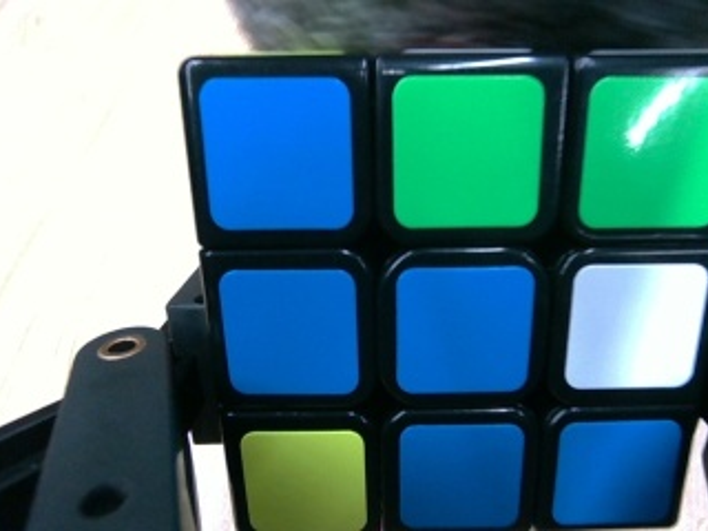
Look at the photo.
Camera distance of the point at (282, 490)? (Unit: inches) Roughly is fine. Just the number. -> 3
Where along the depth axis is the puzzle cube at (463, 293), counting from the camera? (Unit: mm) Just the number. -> 65
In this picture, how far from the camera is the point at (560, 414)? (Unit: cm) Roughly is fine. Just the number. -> 7
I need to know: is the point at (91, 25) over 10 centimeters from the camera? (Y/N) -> Y.
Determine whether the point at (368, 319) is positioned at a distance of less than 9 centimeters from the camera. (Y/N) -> Y.
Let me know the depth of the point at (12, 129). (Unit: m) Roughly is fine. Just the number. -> 0.26
